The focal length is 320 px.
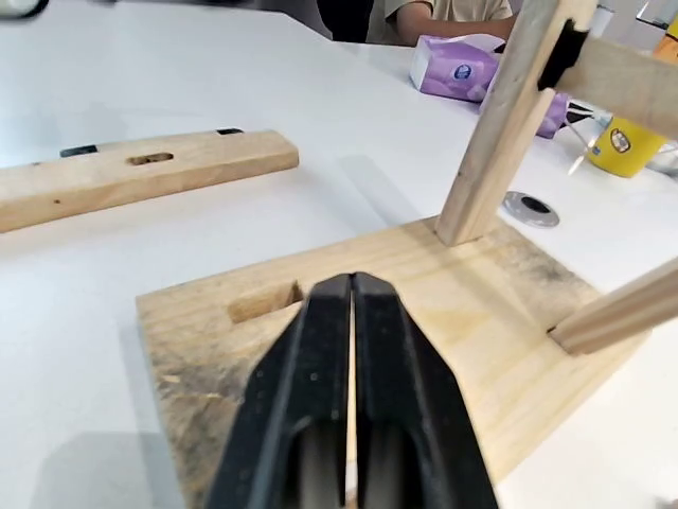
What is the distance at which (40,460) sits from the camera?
0.12 meters

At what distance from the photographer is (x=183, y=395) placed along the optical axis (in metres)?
0.12

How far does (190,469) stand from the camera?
101mm

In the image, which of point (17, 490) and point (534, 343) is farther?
point (534, 343)

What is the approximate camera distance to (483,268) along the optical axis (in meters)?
0.20

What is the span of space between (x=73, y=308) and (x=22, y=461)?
0.07 meters

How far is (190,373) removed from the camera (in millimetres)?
122

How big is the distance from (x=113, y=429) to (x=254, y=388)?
0.342 ft

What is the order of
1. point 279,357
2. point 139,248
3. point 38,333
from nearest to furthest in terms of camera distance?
point 279,357, point 38,333, point 139,248

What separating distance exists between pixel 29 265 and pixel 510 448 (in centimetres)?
24.9

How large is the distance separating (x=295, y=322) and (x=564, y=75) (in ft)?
0.56

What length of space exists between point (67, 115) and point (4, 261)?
0.596 feet

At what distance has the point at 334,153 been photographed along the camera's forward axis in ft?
1.06

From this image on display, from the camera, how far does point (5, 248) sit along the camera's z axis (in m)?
0.18

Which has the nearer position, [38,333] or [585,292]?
[38,333]

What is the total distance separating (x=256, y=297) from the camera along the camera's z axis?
15.5 cm

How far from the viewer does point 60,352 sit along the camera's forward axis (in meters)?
0.14

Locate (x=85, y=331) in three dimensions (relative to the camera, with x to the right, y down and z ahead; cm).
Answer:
(-12.2, 2.9, 15.2)

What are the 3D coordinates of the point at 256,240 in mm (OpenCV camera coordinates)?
(-58, -21, 217)

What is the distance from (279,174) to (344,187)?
0.189ft

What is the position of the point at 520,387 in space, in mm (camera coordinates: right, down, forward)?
(79, 52, 144)

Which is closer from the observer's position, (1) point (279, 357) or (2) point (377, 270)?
(1) point (279, 357)

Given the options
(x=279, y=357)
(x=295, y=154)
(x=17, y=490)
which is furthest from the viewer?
(x=295, y=154)
